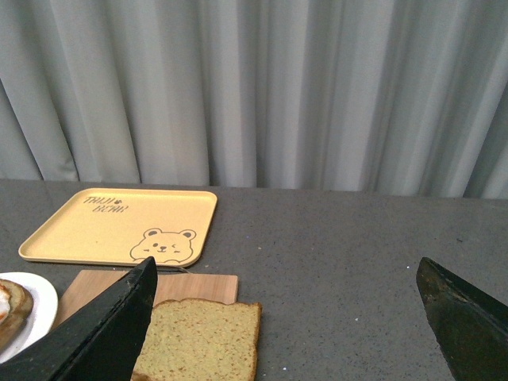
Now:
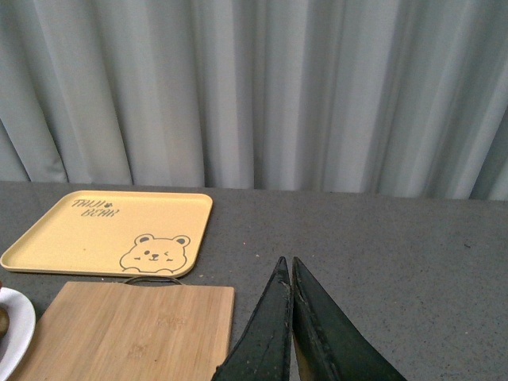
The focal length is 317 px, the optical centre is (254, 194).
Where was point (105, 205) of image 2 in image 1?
[115, 202]
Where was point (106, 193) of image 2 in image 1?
[116, 190]
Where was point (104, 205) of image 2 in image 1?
[114, 202]
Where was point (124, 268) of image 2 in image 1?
[134, 259]
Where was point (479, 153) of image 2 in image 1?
[471, 153]
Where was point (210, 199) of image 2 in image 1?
[215, 197]
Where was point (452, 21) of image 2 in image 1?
[443, 28]
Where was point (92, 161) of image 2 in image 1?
[103, 160]
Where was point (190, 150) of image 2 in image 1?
[196, 150]
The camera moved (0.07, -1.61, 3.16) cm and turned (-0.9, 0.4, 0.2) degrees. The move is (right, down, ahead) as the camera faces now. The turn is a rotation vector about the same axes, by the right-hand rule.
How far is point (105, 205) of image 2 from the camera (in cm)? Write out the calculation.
Match in image 1: (115, 202)
Lens distortion: small
With the camera's turn undone = (115, 202) rotated by (0.9, -0.4, -0.2) degrees = (112, 198)
Disparity in x = 112 - 105 = 7 px, too small to triangulate
Depth by eye ≈ 64.5 cm
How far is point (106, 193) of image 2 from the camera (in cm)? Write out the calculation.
Match in image 1: (116, 190)
Lens distortion: small
With the camera's turn undone = (116, 190) rotated by (0.9, -0.4, -0.2) degrees = (113, 185)
Disparity in y = 185 - 193 = -8 px, too small to triangulate
Depth by eye ≈ 67.8 cm
